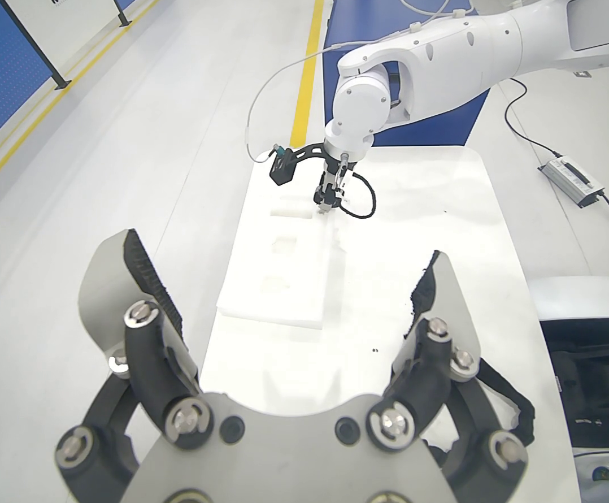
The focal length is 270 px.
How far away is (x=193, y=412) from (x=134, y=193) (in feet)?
6.163

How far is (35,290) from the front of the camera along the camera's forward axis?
131.2 cm

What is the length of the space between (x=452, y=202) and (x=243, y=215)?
48.3 centimetres

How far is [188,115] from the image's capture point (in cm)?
194.2

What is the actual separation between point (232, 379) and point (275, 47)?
9.227 ft

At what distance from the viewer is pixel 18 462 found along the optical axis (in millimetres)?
933

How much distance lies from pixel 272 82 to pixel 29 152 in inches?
81.32

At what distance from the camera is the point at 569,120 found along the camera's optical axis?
1581mm

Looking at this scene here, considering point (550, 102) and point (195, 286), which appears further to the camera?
point (550, 102)

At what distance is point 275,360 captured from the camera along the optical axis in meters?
0.488

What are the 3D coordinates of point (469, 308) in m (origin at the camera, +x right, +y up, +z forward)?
(0.304, -0.105, 0.506)

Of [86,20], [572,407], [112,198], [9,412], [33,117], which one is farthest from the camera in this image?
[86,20]

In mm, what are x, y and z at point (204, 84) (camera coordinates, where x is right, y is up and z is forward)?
(-833, 1397, 2138)

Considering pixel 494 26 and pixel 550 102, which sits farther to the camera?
pixel 550 102

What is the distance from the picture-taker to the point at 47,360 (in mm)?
1129

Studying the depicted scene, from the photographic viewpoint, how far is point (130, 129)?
1.934 metres

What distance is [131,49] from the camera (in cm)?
271.8

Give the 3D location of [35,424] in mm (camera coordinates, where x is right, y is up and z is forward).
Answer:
(-1112, -720, 1002)

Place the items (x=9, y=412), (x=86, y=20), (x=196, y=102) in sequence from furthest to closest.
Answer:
(x=86, y=20)
(x=196, y=102)
(x=9, y=412)

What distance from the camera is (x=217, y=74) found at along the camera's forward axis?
219.8 cm

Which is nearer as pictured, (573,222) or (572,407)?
(572,407)

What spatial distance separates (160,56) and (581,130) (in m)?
3.512

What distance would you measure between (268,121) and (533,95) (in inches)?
70.53
